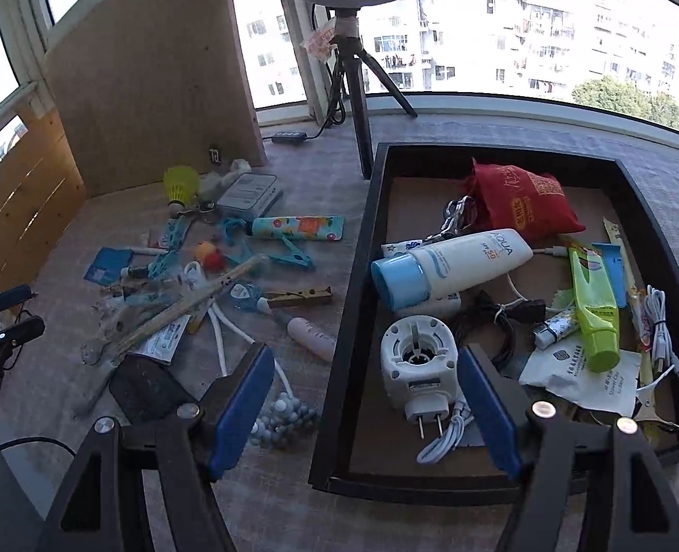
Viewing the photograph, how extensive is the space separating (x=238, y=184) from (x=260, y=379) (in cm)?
35.7

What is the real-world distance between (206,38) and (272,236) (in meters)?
0.316

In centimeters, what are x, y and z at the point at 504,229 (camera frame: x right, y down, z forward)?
(14.9, -4.2, 25.6)

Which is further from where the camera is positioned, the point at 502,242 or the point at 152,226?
the point at 152,226

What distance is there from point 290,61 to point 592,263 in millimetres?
548

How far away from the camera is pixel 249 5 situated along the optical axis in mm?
379

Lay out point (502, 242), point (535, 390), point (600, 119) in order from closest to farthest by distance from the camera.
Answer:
point (535, 390), point (502, 242), point (600, 119)

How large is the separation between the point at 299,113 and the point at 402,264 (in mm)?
430

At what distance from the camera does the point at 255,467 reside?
215 millimetres

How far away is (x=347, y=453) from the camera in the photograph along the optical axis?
201mm

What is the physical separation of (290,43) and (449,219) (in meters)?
0.423

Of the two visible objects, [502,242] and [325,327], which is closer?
[502,242]

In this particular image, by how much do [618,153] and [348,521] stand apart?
23.95 inches

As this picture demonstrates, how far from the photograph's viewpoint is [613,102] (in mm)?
352

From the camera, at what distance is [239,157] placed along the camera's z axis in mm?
459

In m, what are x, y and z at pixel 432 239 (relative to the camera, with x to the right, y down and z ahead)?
(0.083, -0.033, 0.274)

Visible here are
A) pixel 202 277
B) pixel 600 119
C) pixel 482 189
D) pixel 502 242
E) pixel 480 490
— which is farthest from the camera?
pixel 600 119

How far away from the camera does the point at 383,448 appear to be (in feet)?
0.680

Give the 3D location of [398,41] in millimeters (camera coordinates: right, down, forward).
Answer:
(89, -382, 407)

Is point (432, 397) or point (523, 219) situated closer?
point (432, 397)

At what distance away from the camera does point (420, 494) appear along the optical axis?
0.147 metres

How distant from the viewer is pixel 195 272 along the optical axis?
1.090 feet

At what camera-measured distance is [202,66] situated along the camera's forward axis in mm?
360
